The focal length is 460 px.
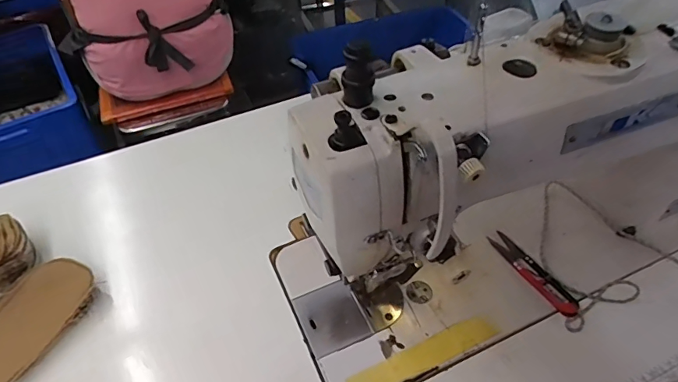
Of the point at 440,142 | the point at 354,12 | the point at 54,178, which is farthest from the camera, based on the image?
the point at 354,12

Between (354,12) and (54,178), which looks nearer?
(54,178)

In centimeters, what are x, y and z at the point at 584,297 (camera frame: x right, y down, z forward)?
(22.7, 9.8, 42.3)

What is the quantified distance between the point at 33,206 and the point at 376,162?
46.2cm

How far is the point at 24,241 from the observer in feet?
1.493

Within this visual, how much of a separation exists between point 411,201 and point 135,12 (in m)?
0.896

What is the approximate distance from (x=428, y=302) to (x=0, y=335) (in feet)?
1.265

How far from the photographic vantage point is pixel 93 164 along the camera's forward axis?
561mm

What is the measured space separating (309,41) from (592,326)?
4.565 ft

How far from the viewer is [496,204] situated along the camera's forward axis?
1.626 ft

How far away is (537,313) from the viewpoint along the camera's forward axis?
42.3 centimetres

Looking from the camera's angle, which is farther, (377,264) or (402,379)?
(402,379)

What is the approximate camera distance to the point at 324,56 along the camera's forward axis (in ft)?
5.207

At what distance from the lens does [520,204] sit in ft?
1.628

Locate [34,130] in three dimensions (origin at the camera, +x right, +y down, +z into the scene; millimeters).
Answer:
(-727, -144, 1094)

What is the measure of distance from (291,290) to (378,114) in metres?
0.236

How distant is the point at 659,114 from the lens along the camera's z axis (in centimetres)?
32.3

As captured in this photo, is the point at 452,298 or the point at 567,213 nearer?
the point at 452,298

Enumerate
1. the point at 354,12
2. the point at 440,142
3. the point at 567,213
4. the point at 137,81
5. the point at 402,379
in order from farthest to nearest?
the point at 354,12
the point at 137,81
the point at 567,213
the point at 402,379
the point at 440,142

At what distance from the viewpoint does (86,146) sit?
3.812ft

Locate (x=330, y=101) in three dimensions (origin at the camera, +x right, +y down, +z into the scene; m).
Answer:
(-0.006, -0.056, 0.288)

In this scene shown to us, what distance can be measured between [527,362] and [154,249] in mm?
384

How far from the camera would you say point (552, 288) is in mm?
433
